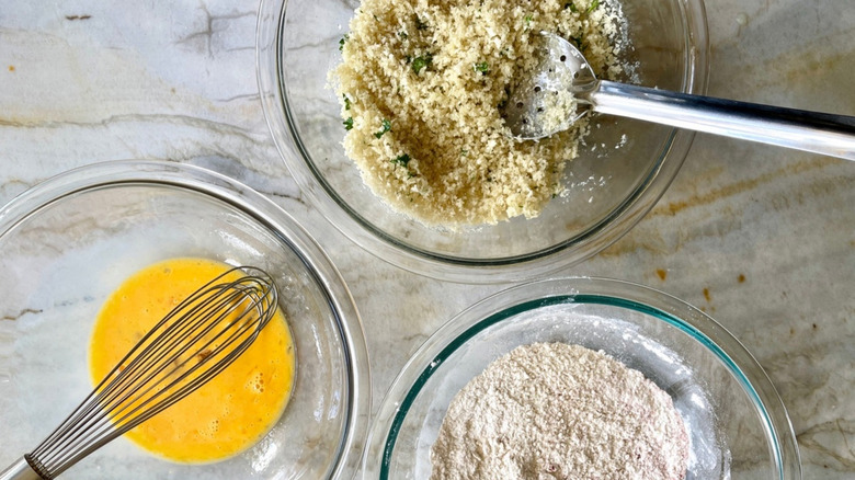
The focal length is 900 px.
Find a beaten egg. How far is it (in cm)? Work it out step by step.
Position in the image: (220, 397)
Endpoints: (122, 285), (260, 438)
Size in the image = √((260 - 122)² + (438 - 285)²) = 206 px
Real size ≈ 10.5 cm
Distance = focal length × real size / size in the image = 900 × 10.5 / 206 = 45.9 cm
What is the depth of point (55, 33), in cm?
44.7
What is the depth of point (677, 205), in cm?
44.5
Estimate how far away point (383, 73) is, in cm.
40.0
